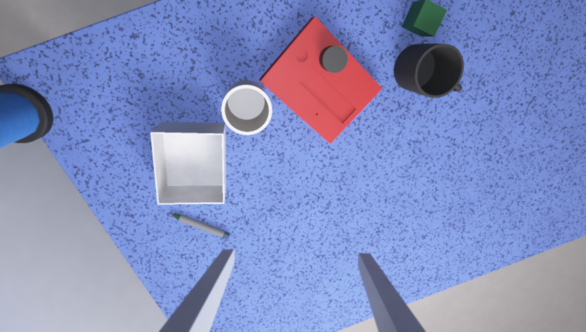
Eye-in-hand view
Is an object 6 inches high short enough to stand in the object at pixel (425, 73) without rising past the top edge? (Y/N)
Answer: N.
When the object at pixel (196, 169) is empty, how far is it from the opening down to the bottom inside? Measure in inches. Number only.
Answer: 3
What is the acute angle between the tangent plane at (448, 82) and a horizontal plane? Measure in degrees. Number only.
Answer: 90
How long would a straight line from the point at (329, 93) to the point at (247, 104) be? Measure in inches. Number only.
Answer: 6
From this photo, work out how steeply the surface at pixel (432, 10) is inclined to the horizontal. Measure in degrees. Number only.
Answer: 0
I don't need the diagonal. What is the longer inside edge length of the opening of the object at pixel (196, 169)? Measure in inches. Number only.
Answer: 5
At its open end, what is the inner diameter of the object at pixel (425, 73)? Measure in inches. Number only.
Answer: 3
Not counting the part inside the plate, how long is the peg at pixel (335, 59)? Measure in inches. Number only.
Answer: 1
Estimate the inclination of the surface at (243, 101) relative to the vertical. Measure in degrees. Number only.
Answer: 90
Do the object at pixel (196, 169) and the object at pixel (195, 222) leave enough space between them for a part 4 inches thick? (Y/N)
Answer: N.
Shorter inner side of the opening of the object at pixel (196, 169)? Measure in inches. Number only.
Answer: 4
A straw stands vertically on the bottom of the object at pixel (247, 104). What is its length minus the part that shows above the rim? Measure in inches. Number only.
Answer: 3
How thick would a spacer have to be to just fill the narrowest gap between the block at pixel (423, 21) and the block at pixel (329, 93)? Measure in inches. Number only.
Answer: 4
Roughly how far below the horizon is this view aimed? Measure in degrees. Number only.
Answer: 67
